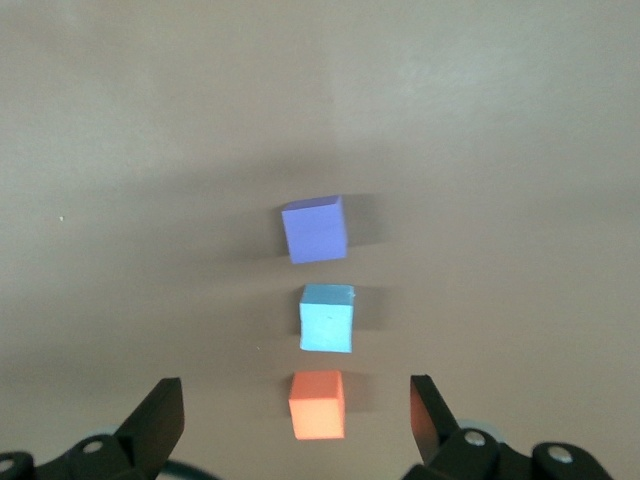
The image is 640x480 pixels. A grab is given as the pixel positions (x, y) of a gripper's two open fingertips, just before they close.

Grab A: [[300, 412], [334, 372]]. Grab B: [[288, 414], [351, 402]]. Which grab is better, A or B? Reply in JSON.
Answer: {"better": "B", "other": "finger_hits_object"}

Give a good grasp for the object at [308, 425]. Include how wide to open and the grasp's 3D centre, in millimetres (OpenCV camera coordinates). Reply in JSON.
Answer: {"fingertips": [[286, 403], [353, 406]], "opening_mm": 90, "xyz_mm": [-4, 219, 516]}

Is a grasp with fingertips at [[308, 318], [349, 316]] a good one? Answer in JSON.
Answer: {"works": false, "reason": "too_narrow"}

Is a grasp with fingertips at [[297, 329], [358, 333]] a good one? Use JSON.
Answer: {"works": true}

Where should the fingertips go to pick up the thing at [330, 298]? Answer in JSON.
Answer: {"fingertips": [[295, 314], [360, 317]]}

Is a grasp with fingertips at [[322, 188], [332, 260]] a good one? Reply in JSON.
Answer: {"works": true}

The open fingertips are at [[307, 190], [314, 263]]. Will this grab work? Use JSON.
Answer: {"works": true}

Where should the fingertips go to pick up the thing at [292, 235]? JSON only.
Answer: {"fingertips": [[282, 231], [352, 222]]}

